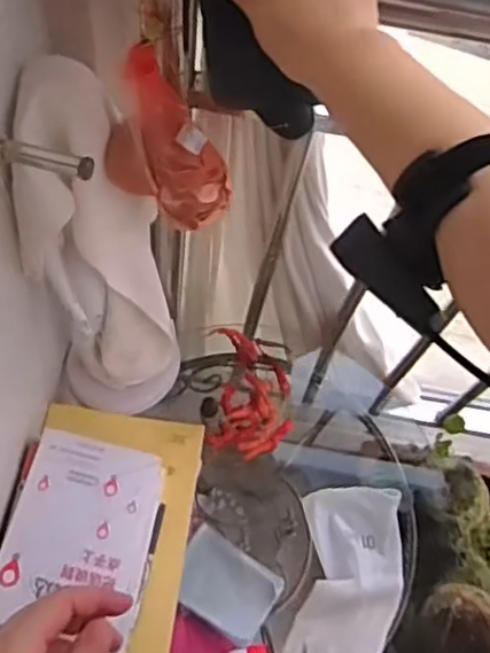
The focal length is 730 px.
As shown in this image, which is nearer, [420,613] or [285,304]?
[285,304]

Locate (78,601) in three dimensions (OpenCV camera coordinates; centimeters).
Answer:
(-9.3, 15.1, 42.8)

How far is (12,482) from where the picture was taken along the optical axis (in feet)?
2.902

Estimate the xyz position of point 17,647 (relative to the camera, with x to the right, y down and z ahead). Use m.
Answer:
(-0.116, 0.161, 0.394)

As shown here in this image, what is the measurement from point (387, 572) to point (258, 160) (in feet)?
1.763

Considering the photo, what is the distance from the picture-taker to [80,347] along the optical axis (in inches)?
38.55

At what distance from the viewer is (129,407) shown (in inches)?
40.60

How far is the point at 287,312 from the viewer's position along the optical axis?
3.592 ft

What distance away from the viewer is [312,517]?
971 millimetres

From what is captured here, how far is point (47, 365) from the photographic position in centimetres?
96.1

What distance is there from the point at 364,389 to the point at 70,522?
65.2cm

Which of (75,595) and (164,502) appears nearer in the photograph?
(75,595)

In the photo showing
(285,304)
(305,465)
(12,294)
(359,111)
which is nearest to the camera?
(359,111)

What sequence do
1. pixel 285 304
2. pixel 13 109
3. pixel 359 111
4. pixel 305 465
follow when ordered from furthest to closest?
pixel 305 465
pixel 285 304
pixel 13 109
pixel 359 111

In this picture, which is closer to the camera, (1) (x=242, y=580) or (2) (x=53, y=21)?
(2) (x=53, y=21)

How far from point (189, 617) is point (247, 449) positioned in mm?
339

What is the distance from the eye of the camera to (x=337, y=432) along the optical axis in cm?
142.7

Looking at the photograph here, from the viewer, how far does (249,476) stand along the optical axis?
125.0cm

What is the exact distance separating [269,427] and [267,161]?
392 millimetres

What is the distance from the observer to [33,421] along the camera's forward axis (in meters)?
0.941

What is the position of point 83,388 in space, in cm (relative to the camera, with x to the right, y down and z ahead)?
(-22.2, 8.3, 102.0)

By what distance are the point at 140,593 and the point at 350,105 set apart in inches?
26.79

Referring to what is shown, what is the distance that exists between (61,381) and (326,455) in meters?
0.597
